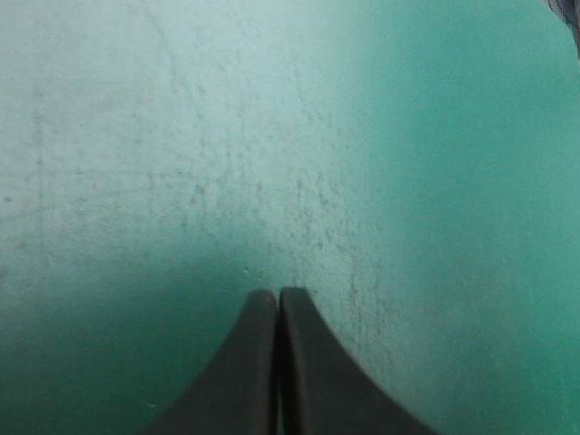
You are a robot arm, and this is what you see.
Where along the depth axis is the spot at pixel (334, 357), counting from the camera (centimetres)?
Answer: 8.8
Report the depth value at the spot at pixel (232, 374). Report lengths in centimetres.
Answer: 8.3
Give me the depth of the spot at pixel (241, 388). Report lengths in centimetres.
Answer: 7.9
Estimate how far from the lens the spot at pixel (319, 322) is. Report lengths in centimetres.
Answer: 10.0
